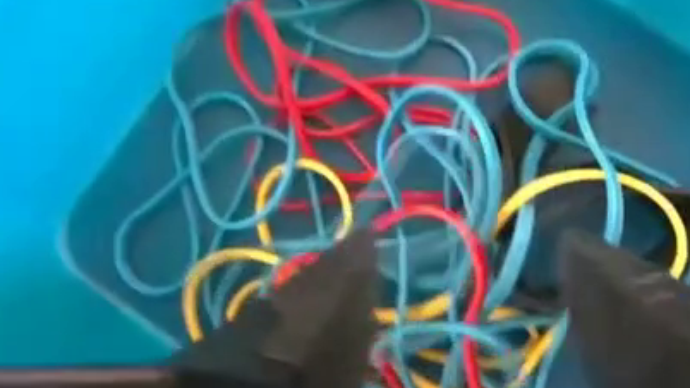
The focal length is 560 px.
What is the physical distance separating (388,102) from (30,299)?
4.44 inches

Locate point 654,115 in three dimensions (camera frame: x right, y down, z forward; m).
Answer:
(0.096, -0.024, 0.159)

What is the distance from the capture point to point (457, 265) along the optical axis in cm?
14.4

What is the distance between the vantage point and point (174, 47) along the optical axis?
7.03 inches

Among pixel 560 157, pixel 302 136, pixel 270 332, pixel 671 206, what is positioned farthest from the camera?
pixel 302 136

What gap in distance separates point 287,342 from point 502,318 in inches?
3.38

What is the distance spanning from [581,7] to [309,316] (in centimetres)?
14.2

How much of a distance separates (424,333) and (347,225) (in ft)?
0.12

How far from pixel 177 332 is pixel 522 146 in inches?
4.58

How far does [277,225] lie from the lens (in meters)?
0.17

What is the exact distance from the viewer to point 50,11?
0.451 ft

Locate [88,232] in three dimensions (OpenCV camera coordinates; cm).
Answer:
(-7.8, 1.1, 18.4)

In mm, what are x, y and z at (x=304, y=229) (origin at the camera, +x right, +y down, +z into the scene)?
(-11, 10, 169)

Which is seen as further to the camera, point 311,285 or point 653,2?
point 653,2

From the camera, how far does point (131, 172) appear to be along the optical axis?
0.18 m

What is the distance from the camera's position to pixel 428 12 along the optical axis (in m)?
0.17

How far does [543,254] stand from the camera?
133 mm

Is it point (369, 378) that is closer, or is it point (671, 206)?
point (671, 206)

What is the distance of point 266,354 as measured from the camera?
0.205ft

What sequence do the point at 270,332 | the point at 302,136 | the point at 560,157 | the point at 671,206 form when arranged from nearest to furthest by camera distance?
the point at 270,332, the point at 671,206, the point at 560,157, the point at 302,136

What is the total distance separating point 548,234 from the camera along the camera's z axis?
133 millimetres

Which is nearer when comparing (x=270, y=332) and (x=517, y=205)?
(x=270, y=332)

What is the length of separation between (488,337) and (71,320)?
116mm
